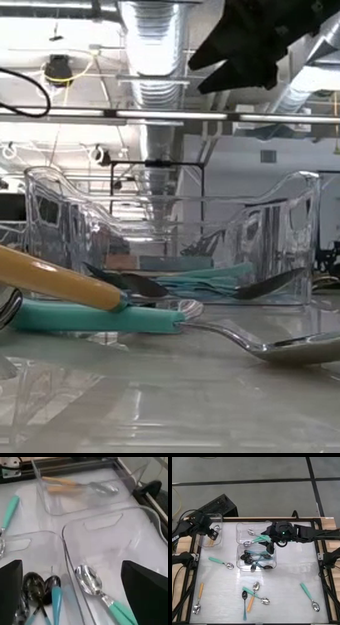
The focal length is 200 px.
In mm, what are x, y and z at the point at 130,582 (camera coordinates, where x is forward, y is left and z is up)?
(101, -22, -20)

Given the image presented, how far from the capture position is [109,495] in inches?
21.46

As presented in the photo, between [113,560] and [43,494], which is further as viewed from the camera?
[43,494]

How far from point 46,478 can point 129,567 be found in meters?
0.504

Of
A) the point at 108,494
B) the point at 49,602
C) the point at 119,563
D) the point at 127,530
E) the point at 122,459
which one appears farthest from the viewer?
the point at 122,459

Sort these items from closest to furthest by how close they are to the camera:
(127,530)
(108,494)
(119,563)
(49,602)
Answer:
(49,602) → (119,563) → (127,530) → (108,494)

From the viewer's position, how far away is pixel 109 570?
40.4 centimetres

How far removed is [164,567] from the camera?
16.77 inches

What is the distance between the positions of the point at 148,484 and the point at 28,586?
0.406 m

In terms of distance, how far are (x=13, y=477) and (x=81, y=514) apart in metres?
0.223

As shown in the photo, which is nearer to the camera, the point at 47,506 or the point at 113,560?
the point at 113,560

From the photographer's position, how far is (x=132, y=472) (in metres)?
0.586

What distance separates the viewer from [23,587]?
0.333m

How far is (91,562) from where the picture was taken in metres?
0.413

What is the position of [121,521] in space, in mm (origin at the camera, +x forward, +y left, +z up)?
(496, -88, 48)

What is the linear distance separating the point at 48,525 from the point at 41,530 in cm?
2.2

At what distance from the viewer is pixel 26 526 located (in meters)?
0.449

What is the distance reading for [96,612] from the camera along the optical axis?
0.349 m

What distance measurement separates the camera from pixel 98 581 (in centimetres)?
37.0

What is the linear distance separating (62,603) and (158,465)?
90.22 inches

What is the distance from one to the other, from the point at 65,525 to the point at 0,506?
0.177m

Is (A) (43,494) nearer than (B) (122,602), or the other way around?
(B) (122,602)

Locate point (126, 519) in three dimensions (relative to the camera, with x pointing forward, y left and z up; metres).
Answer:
(0.502, -0.101, 0.053)
